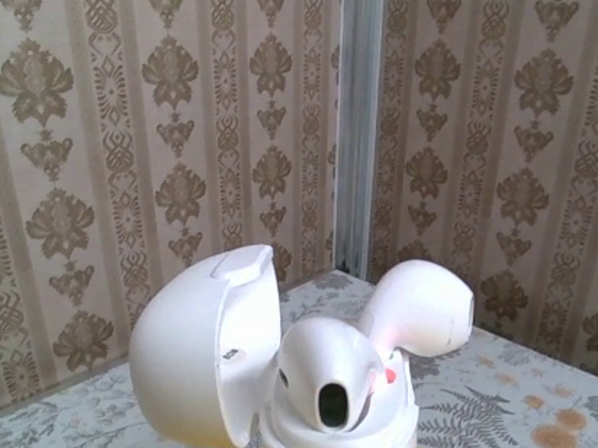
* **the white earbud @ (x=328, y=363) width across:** 1.2 centimetres
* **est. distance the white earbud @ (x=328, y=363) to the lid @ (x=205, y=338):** 1.5 centimetres
